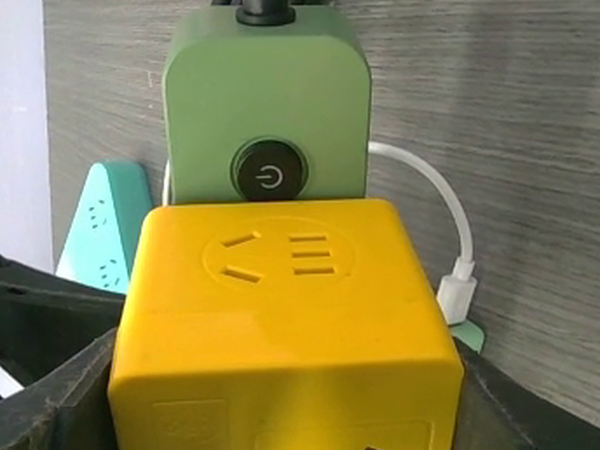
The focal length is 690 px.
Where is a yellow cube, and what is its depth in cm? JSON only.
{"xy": [285, 393], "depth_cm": 11.0}
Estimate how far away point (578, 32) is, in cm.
20.0
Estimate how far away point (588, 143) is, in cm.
20.1
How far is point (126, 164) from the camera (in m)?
0.464
